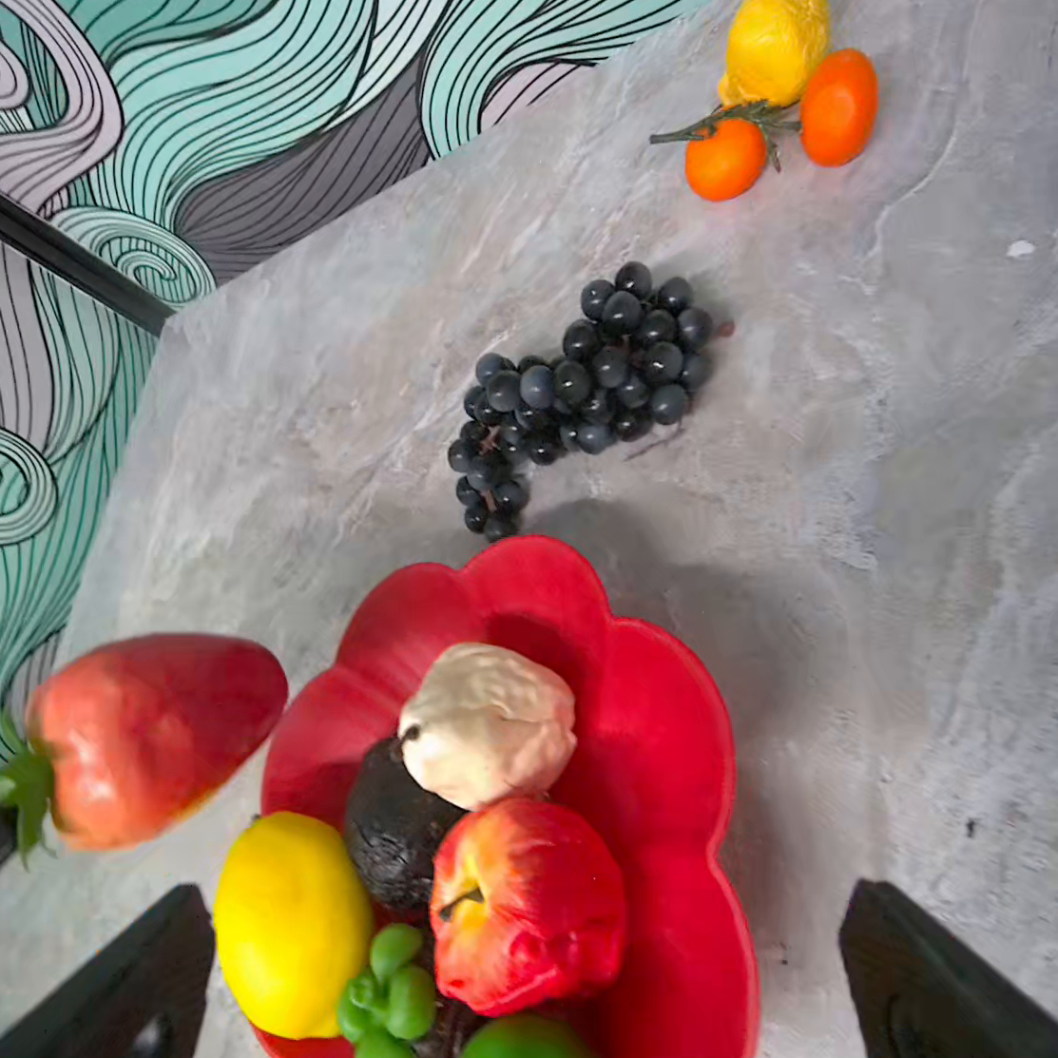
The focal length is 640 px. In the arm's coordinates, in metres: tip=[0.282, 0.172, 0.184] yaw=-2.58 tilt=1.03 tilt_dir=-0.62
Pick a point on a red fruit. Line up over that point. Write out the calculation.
Red fruit: pixel (528, 900)
Spot straight below the gripper: (745, 907)
Gap right in the image ≈ -0.068 m
Gap up in the image ≈ 0.001 m
Image right, in the arm's axes = (cos(yaw), sin(yaw)) = (cos(-2.58), sin(-2.58)) = (-0.846, -0.533)
Image up, in the arm's axes = (-sin(yaw), cos(yaw)) = (0.533, -0.846)
Move = gap right × image right + gap up × image up = -0.068 × (-0.846, -0.533) + 0.001 × (0.533, -0.846) = (0.058, 0.035) m
New position = tip + move = (0.282, 0.172) + (0.058, 0.035) = (0.340, 0.207) m
Length of the move = √(0.058² + 0.035²) = 0.068 m
Lined up before moving (within 0.02 m)? 0.068 ≥ 0.02, so no
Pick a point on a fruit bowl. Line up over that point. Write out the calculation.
Fruit bowl: pixel (673, 1027)
Spot straight below the gripper: (745, 907)
Gap right in the image ≈ -0.035 m
Gap up in the image ≈ -0.033 m
Image right, in the arm's axes = (cos(yaw), sin(yaw)) = (cos(-2.58), sin(-2.58)) = (-0.846, -0.533)
Image up, in the arm's axes = (-sin(yaw), cos(yaw)) = (0.533, -0.846)
Move = gap right × image right + gap up × image up = -0.035 × (-0.846, -0.533) + (-0.033) × (0.533, -0.846) = (0.012, 0.047) m
New position = tip + move = (0.282, 0.172) + (0.012, 0.047) = (0.294, 0.219) m
Length of the move = √(0.012² + 0.047²) = 0.049 m
Lined up before moving (within 0.02 m)? 0.049 ≥ 0.02, so no
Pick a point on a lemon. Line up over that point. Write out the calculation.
Lemon: pixel (293, 908)
Spot straight below the gripper: (745, 907)
Gap right in the image ≈ -0.181 m
Gap up in the image ≈ -0.003 m
Image right, in the arm's axes = (cos(yaw), sin(yaw)) = (cos(-2.58), sin(-2.58)) = (-0.846, -0.533)
Image up, in the arm's axes = (-sin(yaw), cos(yaw)) = (0.533, -0.846)
Move = gap right × image right + gap up × image up = -0.181 × (-0.846, -0.533) + (-0.003) × (0.533, -0.846) = (0.152, 0.099) m
New position = tip + move = (0.282, 0.172) + (0.152, 0.099) = (0.434, 0.271) m
Length of the move = √(0.152² + 0.099²) = 0.181 m
Lined up before moving (within 0.02 m)? 0.181 ≥ 0.02, so no
